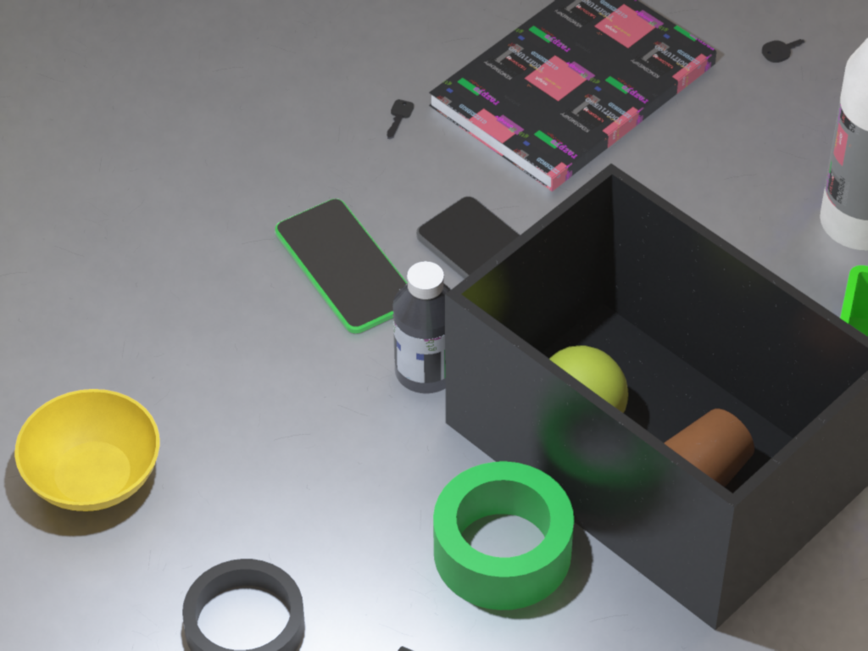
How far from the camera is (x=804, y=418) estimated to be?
205.7cm

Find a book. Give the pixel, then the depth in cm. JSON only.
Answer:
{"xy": [571, 83], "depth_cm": 233.7}

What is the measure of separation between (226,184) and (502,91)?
27.7 cm

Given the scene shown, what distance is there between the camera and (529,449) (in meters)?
2.021

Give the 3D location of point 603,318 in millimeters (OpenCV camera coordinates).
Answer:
(150, -6, 2173)

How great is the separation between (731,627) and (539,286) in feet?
1.076

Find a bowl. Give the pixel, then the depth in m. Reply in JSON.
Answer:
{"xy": [87, 449], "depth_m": 2.082}

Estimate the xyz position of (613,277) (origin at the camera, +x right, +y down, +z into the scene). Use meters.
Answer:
(0.156, -0.042, 2.147)

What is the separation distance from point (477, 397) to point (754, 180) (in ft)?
1.338

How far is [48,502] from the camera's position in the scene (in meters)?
2.053

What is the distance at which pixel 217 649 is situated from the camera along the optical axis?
1933 mm

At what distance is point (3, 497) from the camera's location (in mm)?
2056

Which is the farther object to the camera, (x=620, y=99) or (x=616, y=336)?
(x=620, y=99)

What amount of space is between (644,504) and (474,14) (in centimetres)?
67.4

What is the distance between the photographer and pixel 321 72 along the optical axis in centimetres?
237.4

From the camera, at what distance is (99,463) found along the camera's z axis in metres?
2.073

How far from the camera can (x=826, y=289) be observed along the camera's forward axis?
219.7cm

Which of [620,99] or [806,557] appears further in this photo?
[620,99]

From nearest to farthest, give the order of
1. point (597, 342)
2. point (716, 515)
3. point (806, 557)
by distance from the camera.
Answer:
point (716, 515), point (806, 557), point (597, 342)
